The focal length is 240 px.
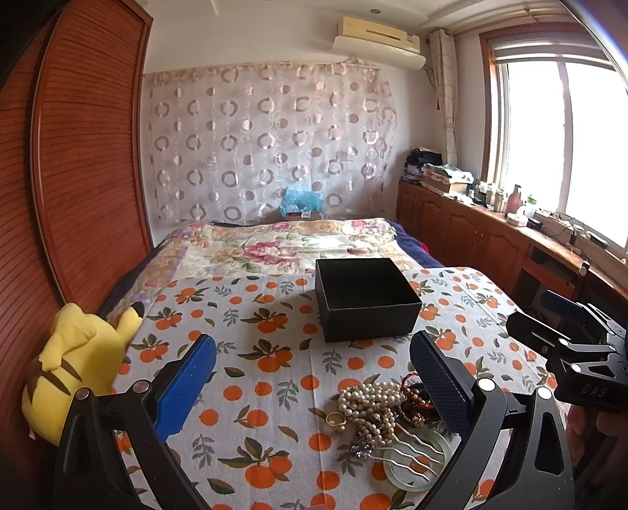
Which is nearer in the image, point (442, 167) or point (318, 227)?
point (318, 227)

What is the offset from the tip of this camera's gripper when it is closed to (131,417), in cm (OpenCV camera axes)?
(-5.3, 0.9, -8.6)

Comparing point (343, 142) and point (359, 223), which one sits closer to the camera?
point (359, 223)

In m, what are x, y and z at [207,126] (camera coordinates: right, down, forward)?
(-0.899, -1.191, 1.649)

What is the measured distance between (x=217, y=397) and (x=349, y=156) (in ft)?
7.093

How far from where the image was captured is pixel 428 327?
1.069ft

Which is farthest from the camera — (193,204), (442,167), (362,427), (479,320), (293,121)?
(193,204)

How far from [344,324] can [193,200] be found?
2.087 m

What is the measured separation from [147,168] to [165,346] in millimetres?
2144

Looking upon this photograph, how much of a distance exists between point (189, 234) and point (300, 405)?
1299 millimetres

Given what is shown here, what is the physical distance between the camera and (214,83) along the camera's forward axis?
1.477m

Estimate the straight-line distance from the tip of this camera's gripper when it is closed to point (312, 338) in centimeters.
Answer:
18.9

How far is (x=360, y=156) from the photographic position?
6.592 ft

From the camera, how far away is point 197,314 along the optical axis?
1.109 feet

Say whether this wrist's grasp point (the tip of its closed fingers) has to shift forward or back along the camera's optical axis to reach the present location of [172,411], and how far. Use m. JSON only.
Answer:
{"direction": "back", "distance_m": 0.070}

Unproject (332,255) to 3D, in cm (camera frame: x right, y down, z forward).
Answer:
(9.0, -5.7, 117.2)

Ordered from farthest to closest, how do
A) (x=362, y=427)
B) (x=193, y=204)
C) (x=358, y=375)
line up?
(x=193, y=204), (x=358, y=375), (x=362, y=427)

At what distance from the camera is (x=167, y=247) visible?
3.699ft

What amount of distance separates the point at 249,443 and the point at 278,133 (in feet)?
6.930

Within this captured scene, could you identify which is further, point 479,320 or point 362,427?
point 479,320

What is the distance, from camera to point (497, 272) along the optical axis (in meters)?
1.176

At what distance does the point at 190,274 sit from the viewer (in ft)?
3.029

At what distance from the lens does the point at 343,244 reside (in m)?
1.303

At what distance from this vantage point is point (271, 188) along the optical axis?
6.694ft

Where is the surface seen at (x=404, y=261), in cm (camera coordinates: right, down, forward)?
(45.0, -2.9, 113.6)

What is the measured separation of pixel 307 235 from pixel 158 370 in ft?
3.956

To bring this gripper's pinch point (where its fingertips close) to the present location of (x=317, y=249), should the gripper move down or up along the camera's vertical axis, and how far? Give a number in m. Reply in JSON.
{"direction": "up", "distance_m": 0.126}
